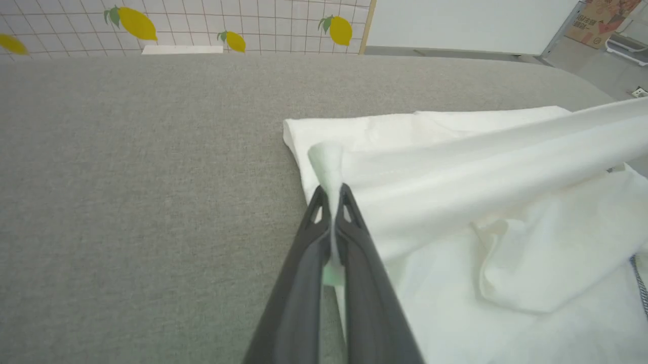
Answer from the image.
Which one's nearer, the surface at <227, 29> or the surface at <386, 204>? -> surface at <386, 204>
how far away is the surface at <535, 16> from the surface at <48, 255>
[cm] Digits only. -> 175.9
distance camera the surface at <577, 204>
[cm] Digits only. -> 21.1
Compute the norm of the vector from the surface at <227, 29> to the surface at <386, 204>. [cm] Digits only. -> 80.4
